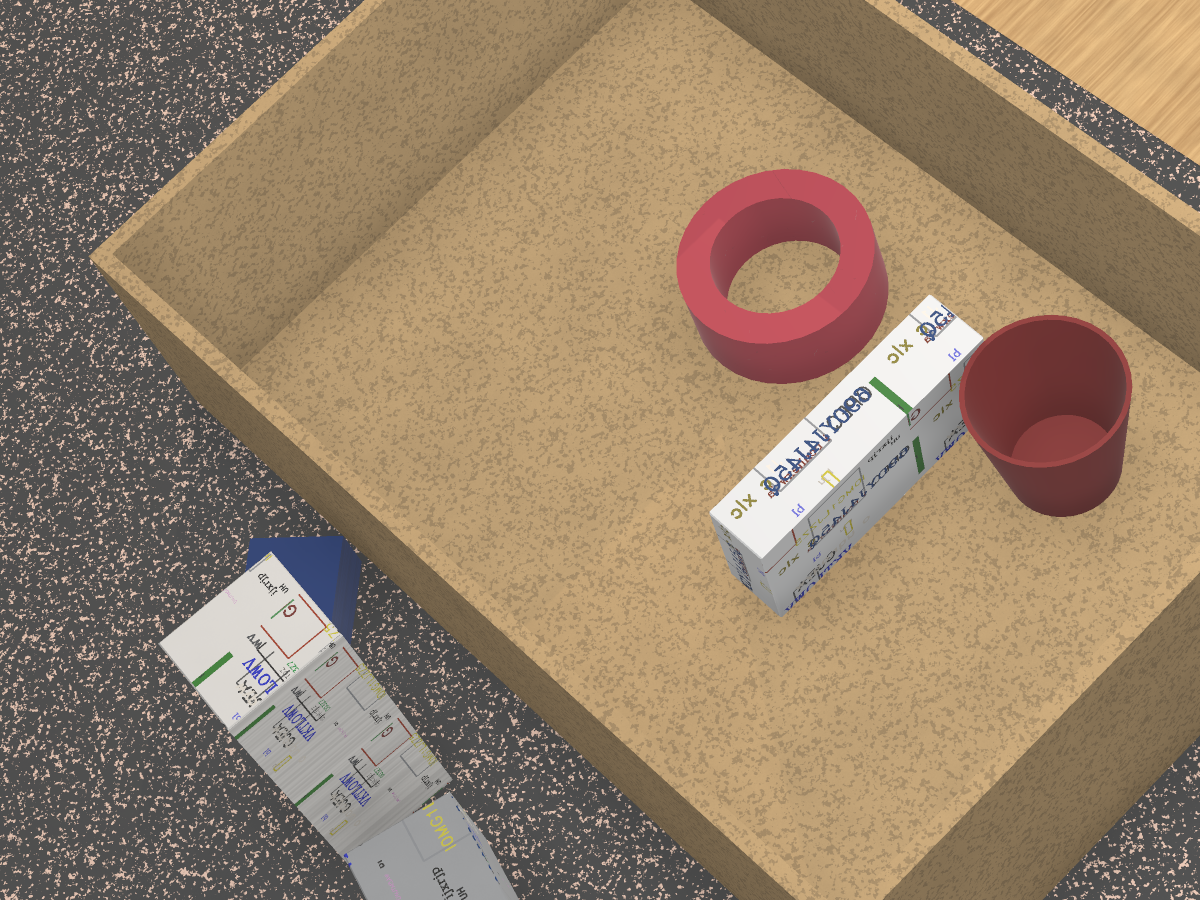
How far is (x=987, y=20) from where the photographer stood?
2.851m

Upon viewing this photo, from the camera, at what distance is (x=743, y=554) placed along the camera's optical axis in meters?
1.725

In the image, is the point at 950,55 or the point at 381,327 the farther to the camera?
the point at 381,327

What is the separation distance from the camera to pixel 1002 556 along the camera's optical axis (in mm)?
1766

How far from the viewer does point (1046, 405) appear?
5.856ft

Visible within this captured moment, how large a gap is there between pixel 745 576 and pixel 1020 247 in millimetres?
261

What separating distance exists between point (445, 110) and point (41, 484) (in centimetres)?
33.3

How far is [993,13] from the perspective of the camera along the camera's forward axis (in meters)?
2.853

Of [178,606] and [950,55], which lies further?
[178,606]

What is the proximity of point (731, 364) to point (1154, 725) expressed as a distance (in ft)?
1.158

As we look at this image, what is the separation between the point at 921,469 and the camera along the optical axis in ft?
5.871

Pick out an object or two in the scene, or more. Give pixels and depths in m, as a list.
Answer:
- box [305, 706]: 1.640 m
- cup [1050, 411]: 1.789 m

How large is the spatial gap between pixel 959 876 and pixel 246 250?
1.938ft

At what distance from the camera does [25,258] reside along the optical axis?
6.653 ft

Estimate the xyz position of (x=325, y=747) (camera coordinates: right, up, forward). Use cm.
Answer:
(-14.3, -15.5, 167.9)

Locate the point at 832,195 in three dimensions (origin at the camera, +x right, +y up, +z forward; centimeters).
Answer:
(13.3, 14.6, 184.3)

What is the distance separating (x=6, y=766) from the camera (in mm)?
1862
